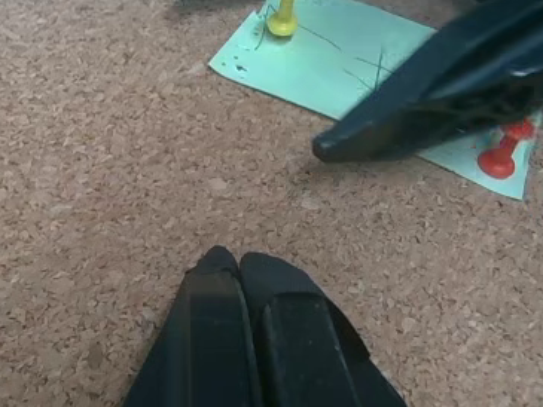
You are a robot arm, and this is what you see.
From where the picture was taken, the spot at (229, 198) is about 11.9 cm away.
The red pushpin at (503, 153) lies at roughly 13.5 cm from the camera.
When the spot at (156, 101) and the spot at (528, 5) are compared by distance to the camera, the closer is the spot at (528, 5).
